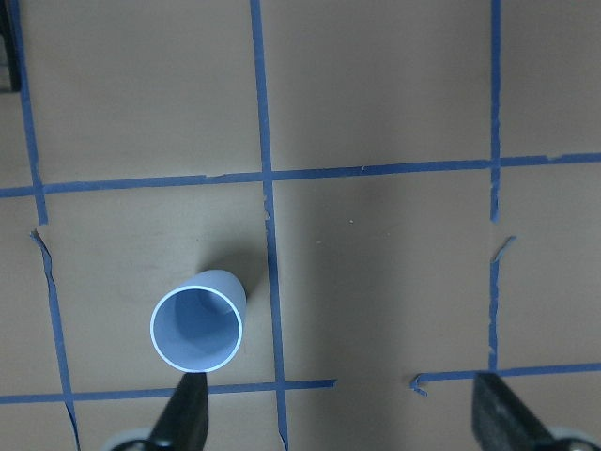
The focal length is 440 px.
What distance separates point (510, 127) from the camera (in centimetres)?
45.3

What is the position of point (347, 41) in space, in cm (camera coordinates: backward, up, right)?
(-43.4, 18.1, 3.9)

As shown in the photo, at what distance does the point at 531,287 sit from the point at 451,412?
17.3 cm

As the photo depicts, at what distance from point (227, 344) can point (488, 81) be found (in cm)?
37.0

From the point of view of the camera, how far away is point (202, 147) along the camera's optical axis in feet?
1.484

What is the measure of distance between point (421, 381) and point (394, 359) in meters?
0.042

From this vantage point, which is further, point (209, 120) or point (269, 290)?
point (269, 290)

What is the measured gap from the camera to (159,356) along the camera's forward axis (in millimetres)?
499

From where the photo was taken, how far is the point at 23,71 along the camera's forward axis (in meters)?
0.434

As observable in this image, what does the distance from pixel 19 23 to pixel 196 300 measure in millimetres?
325

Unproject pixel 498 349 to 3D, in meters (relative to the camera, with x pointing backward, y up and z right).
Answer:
(-0.500, -0.141, 0.216)

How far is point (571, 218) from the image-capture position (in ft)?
1.549

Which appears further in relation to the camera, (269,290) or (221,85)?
(269,290)

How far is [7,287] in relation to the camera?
478 millimetres

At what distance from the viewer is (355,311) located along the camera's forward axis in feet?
1.609

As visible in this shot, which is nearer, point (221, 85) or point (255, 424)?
point (221, 85)

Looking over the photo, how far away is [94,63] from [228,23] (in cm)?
13.9

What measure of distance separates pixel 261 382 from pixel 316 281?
5.43 inches

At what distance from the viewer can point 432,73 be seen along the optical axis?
1.449ft

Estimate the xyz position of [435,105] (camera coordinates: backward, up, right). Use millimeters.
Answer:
(-448, 122, 129)

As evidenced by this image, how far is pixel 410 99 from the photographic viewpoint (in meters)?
0.446
